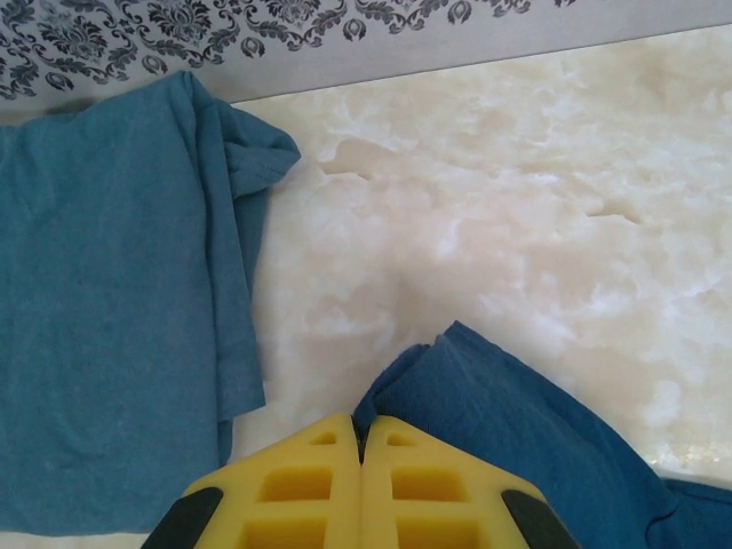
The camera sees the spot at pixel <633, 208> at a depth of 0.253 m.
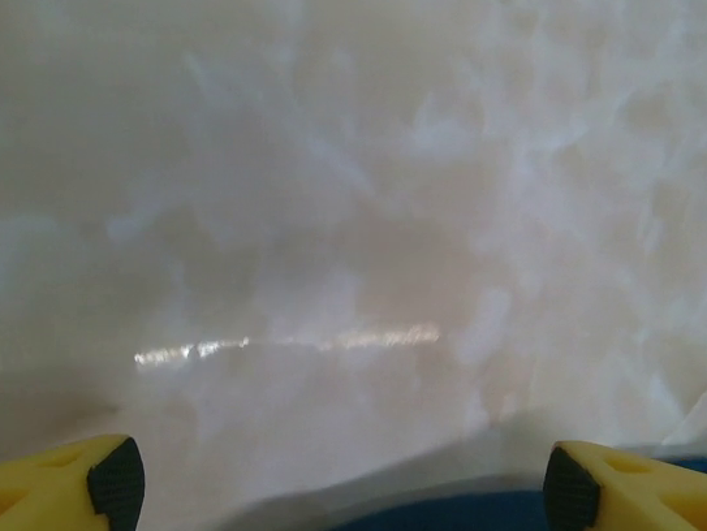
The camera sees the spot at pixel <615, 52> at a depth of 0.178 m.
